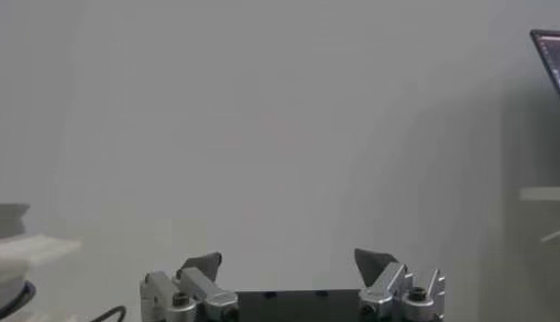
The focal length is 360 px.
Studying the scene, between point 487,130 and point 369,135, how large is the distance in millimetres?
196

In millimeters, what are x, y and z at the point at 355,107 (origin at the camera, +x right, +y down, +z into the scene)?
(117, -82, 562)

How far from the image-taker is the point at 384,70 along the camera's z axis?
22.44 inches

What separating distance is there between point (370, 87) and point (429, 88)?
96mm

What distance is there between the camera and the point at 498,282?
0.56 meters

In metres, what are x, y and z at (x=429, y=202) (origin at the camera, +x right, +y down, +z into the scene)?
(0.234, 0.066, 0.562)

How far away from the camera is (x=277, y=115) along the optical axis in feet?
1.81

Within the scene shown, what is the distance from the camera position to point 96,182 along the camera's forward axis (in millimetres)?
524

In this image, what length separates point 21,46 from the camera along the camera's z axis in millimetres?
526

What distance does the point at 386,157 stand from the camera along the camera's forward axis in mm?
561

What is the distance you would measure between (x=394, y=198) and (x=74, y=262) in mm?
484

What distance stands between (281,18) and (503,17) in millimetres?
361

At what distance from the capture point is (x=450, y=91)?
577 mm

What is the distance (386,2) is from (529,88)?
272mm

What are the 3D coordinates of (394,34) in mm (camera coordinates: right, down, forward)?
(178, -196, 574)

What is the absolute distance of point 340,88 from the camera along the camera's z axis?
0.56m

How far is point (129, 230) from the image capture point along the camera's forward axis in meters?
0.52

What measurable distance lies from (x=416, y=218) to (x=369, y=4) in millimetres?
338
